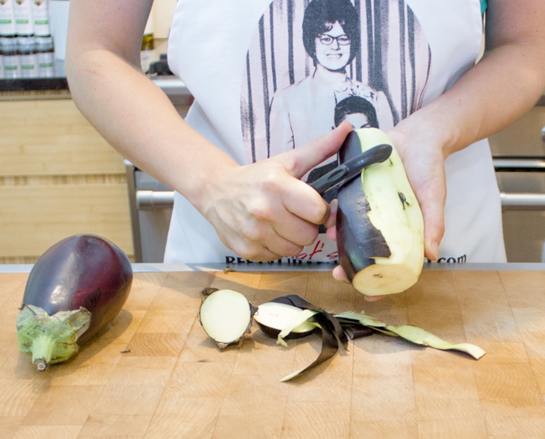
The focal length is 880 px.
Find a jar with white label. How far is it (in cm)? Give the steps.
Position in the image: (28, 57)
Endpoints: (26, 36), (29, 77)
Size in pixels = √((29 − 26)² + (77 − 36)²) = 41 px
Actual size ≈ 8.4 cm
Distance from the camera = focal length × actual size / size in pixels = 880 × 8.4 / 41 = 180.3 cm
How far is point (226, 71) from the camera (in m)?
0.98
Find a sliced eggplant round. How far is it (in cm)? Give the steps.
Position in the image: (280, 320)
Endpoints: (255, 312), (315, 329)
Size in pixels = √((315 − 255)² + (329 − 312)²) = 62 px
Actual size ≈ 6.1 cm
Distance from the camera = focal length × actual size / size in pixels = 880 × 6.1 / 62 = 86.6 cm
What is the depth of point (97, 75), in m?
0.96
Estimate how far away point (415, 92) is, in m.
0.99
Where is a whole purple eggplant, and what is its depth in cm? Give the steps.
Position in the image: (72, 297)
Endpoints: (29, 355), (111, 243)
Size in pixels = √((111 − 29)² + (355 − 243)²) = 139 px
Actual size ≈ 13.2 cm
Distance from the camera = focal length × actual size / size in pixels = 880 × 13.2 / 139 = 83.6 cm
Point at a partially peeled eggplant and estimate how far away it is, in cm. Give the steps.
Position in the image: (379, 221)
Endpoints: (368, 128), (387, 293)
Size in pixels = √((387 − 368)² + (293 − 128)²) = 166 px
Actual size ≈ 15.7 cm
Distance from the camera = focal length × actual size / size in pixels = 880 × 15.7 / 166 = 83.2 cm
